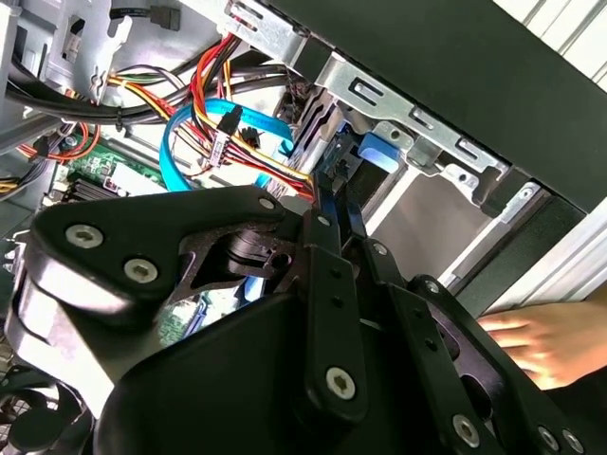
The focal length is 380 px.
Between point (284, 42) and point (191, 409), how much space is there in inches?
4.33

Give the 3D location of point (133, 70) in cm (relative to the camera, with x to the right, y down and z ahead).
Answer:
(-11.8, -10.8, 25.9)

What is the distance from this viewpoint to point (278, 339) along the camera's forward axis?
0.256ft

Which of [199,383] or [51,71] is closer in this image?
[199,383]

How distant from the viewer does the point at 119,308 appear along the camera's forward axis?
6.7 cm

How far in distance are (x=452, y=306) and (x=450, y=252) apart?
68mm

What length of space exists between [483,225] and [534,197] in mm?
22

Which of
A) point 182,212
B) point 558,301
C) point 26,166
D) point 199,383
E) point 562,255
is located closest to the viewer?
point 199,383

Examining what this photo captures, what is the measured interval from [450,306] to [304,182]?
0.270ft

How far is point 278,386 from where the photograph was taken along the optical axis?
69 millimetres

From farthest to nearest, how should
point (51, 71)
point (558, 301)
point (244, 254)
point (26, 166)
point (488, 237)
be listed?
point (558, 301), point (26, 166), point (51, 71), point (488, 237), point (244, 254)

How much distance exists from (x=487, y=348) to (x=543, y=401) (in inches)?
0.66

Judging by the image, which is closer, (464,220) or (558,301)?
(464,220)

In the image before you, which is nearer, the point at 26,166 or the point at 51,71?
the point at 51,71

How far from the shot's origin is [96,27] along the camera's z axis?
213 millimetres

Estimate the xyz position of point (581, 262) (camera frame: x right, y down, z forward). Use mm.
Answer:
(284, 37, 377)

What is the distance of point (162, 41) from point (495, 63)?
0.766ft

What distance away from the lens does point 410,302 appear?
0.098 meters

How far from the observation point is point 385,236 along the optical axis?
0.291 metres

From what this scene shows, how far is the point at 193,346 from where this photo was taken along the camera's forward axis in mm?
69

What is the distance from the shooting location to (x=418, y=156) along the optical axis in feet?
0.527

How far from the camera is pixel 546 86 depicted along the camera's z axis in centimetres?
12.6

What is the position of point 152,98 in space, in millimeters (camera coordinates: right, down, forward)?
(-89, -75, 220)
